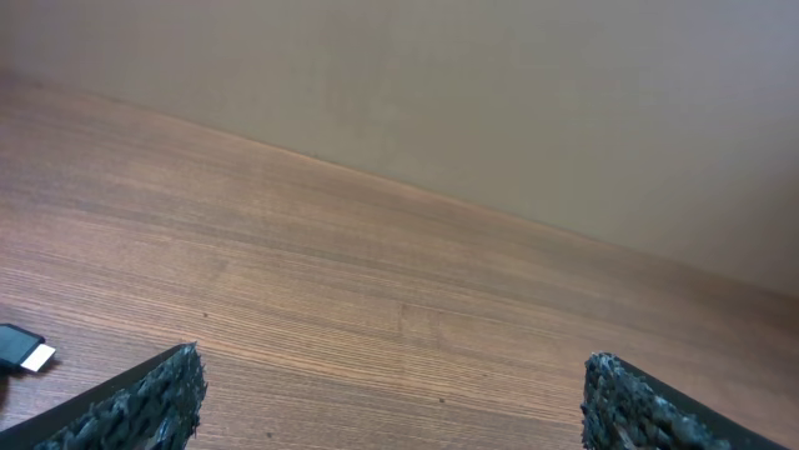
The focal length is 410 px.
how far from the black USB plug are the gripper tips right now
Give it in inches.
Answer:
10.2
